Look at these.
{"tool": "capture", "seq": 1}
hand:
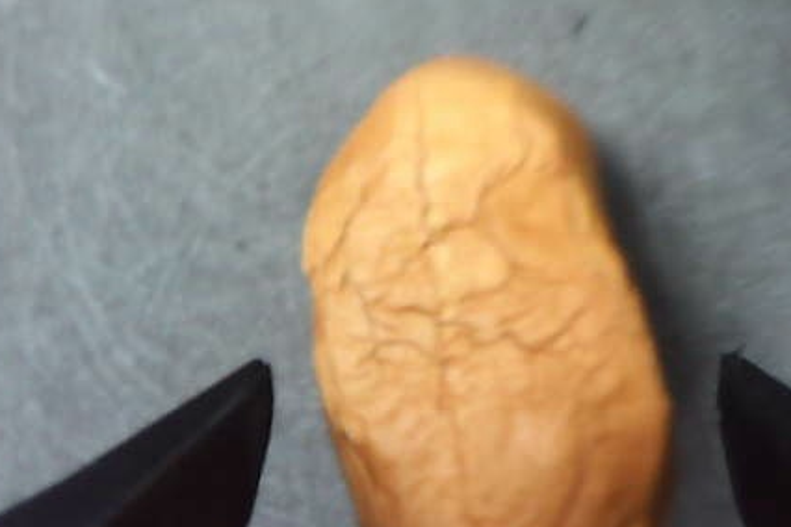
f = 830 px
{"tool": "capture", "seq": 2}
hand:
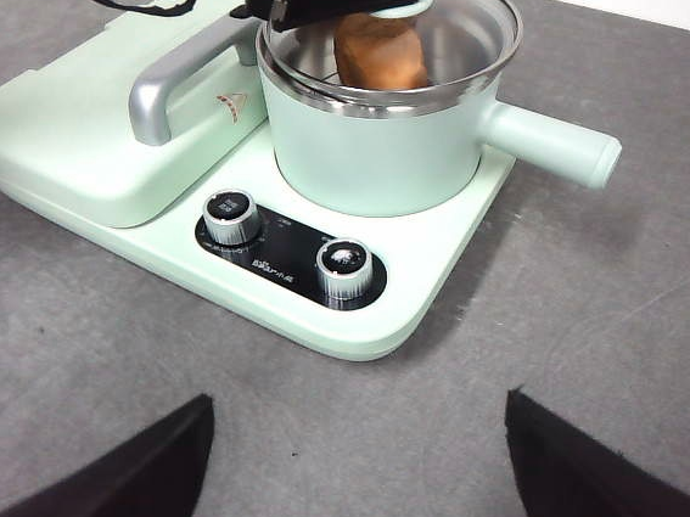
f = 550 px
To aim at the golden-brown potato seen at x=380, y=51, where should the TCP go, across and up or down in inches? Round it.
1 in right; 3 in up
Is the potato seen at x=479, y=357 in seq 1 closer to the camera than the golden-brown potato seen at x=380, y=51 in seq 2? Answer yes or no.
yes
